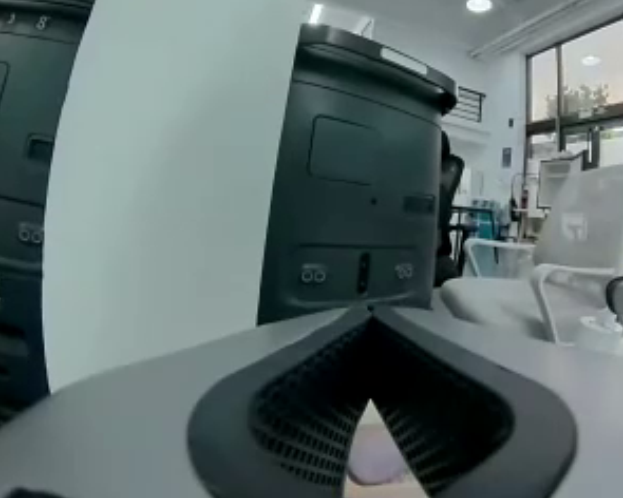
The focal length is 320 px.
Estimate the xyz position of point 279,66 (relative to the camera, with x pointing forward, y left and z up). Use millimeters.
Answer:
(269, 35, 169)

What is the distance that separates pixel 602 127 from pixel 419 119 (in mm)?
5585

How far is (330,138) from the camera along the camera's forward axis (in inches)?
23.40

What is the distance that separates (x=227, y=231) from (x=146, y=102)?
0.446 ft

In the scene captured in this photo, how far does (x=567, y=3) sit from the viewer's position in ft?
10.483

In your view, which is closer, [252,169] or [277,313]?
[252,169]

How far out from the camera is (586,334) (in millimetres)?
312

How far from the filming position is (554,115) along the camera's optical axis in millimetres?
4535

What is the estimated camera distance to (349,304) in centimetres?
68.9

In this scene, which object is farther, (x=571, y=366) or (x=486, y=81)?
(x=486, y=81)

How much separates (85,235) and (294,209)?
381 mm

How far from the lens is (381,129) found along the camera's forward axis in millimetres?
635

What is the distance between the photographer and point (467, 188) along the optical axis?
6.122m

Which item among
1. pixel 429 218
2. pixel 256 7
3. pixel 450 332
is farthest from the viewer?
pixel 429 218

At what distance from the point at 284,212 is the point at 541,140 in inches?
258.85

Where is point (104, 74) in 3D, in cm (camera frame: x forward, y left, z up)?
(23.9, 19.3, 14.1)

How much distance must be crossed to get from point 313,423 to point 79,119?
0.301 m

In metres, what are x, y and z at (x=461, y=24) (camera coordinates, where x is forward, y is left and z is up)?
(5.068, -3.131, 4.627)

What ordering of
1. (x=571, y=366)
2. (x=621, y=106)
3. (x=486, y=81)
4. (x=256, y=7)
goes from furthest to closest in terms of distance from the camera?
(x=486, y=81), (x=621, y=106), (x=256, y=7), (x=571, y=366)

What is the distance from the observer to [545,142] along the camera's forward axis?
16.016 feet

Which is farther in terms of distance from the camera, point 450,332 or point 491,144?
point 491,144

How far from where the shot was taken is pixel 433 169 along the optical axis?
2.409ft

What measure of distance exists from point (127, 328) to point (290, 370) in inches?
10.73
